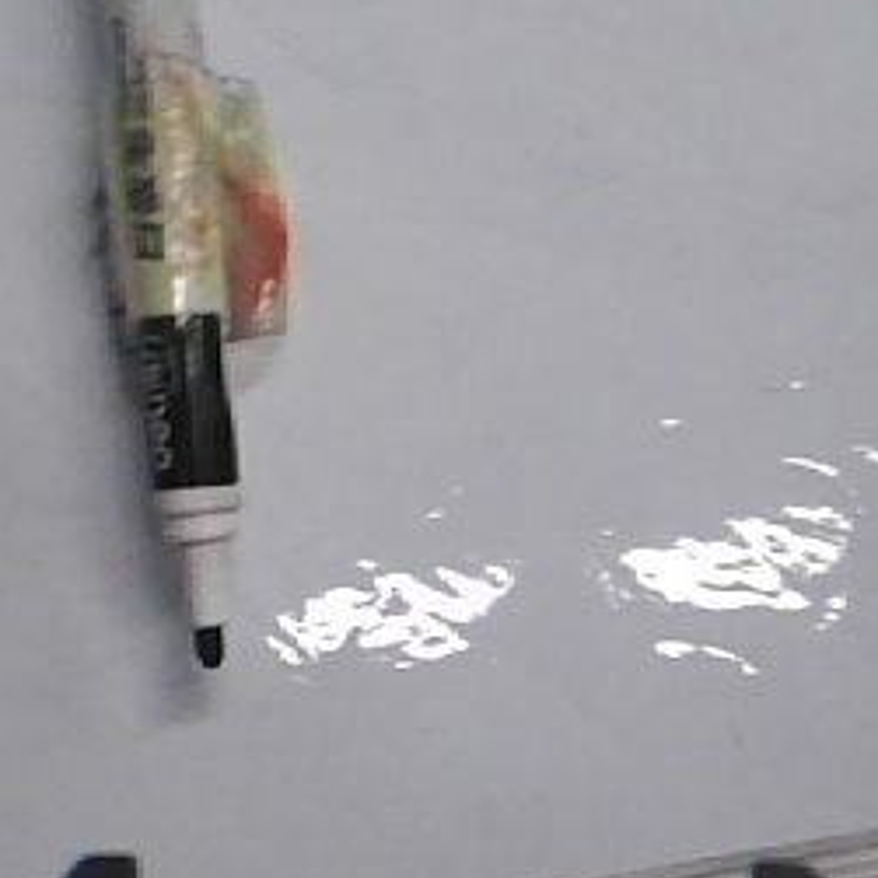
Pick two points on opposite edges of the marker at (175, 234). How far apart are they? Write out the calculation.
Physical span ≈ 1.7 cm
Edges: (114, 239), (222, 231)
Apparent span = √((222 − 114)² + (239 − 231)²) = 108 px
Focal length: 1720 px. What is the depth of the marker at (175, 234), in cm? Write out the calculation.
Depth = focal length × physical span / apparent span = 1720 × 1.7 / 108 = 27.1 cm
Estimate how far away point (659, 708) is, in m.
0.30
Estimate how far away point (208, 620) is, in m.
0.28
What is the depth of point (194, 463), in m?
0.27
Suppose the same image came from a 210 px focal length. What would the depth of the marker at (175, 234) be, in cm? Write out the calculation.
Depth = focal length × physical span / apparent span = 210 × 1.7 / 108 = 3.3 cm
